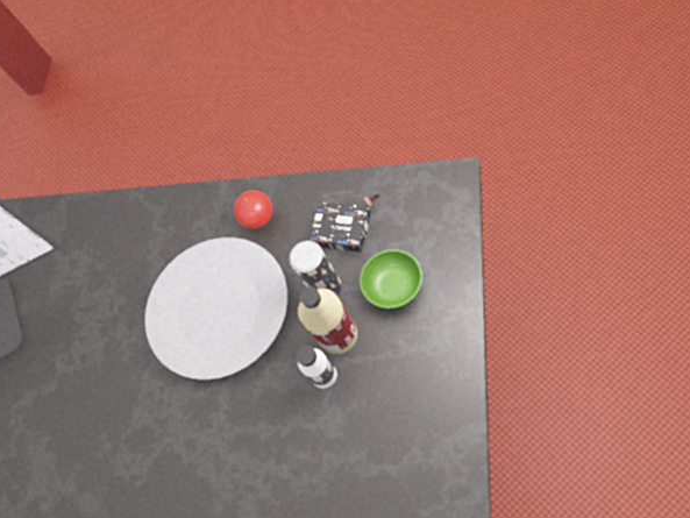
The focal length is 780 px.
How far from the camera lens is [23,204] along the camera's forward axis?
157.7 centimetres

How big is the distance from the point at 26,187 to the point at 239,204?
1.591 meters

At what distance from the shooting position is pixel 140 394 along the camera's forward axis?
1.333m

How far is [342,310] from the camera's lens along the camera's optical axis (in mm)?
1196

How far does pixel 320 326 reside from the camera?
3.840ft

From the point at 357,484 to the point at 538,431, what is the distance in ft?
2.901

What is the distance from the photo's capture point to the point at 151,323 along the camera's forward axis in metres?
1.366

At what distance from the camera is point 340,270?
4.402 ft

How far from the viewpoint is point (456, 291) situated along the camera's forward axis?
4.184 ft

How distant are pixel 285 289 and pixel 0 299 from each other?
1.883ft

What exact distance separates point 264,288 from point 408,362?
0.288 metres

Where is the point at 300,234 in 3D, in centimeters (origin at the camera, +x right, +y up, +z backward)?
(-7.9, 4.4, -139.1)

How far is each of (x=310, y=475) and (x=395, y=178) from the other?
533 mm

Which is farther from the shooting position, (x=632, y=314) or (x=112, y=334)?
(x=632, y=314)

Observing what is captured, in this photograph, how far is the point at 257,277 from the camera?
1366mm

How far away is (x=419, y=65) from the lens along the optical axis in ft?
8.181

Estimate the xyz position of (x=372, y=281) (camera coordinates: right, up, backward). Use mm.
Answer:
(47, -37, -1309)

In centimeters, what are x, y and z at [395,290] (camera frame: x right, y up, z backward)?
(8.3, -5.2, -129.8)

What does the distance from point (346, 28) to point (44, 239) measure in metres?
1.585
